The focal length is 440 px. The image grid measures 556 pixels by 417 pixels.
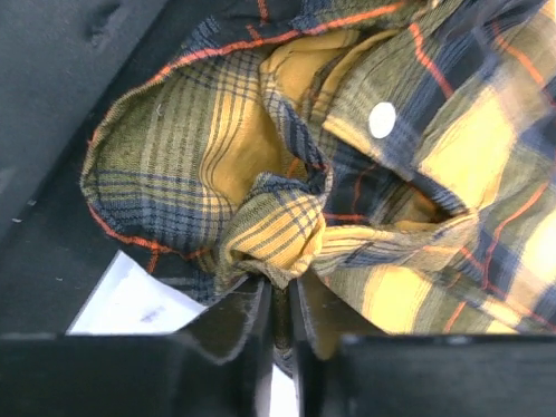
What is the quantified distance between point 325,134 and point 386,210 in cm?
5.7

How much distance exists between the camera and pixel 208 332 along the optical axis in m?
0.082

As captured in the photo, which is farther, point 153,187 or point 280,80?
point 280,80

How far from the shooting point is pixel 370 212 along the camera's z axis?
0.630ft

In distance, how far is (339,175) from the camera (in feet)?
0.571

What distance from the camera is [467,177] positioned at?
0.209 m

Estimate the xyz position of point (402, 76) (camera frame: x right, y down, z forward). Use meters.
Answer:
(0.045, -0.048, 0.156)

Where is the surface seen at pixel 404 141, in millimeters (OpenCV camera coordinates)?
(50, -26, 169)

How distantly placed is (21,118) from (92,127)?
0.066 ft

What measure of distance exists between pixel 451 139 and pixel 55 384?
0.194 metres

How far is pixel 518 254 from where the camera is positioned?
10.49 inches

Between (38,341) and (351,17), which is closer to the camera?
(38,341)

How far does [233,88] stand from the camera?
0.136m

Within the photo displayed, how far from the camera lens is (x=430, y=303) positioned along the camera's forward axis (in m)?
0.250

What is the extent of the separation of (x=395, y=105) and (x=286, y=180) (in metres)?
0.064

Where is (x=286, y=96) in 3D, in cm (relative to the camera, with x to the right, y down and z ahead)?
(0.3, -4.0, 15.5)

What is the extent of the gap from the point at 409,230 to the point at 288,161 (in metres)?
0.070

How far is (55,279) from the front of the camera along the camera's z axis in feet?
0.479

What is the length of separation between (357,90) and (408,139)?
0.112 ft

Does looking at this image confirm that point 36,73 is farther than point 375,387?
Yes

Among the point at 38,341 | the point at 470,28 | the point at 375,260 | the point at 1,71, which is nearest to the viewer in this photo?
the point at 38,341

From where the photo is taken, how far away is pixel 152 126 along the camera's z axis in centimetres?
12.8

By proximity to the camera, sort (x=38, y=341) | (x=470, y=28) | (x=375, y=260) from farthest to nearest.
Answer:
(x=375, y=260)
(x=470, y=28)
(x=38, y=341)
